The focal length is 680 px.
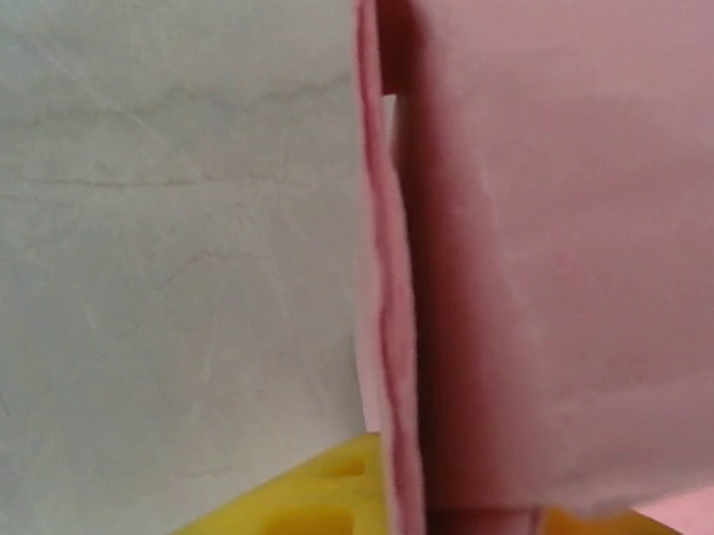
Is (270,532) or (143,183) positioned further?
(143,183)

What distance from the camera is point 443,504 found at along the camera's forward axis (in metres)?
0.07

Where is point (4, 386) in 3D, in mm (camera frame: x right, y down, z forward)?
(-62, 21, 127)

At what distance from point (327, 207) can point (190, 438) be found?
0.05 meters

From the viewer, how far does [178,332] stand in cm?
13.4

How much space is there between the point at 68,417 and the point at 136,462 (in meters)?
0.01

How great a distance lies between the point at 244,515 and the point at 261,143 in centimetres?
8.3

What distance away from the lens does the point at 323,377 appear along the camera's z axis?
14.1cm

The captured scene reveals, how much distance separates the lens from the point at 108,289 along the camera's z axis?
0.13 m

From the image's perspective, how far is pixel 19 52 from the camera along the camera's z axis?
12.8 centimetres

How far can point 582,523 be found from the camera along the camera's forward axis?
0.221 feet

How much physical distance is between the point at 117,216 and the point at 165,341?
0.03 m

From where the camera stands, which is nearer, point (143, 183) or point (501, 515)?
point (501, 515)

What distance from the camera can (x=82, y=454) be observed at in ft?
0.43

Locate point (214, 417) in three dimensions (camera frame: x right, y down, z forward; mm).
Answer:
(-27, 29, 136)

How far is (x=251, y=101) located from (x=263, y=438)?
0.07m

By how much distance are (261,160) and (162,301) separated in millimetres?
33

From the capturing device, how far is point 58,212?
129 millimetres

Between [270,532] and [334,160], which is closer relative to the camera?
[270,532]

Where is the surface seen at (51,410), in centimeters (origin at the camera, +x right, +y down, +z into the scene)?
(-5.5, 2.6, 12.9)

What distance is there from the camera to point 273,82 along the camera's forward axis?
13.9 cm
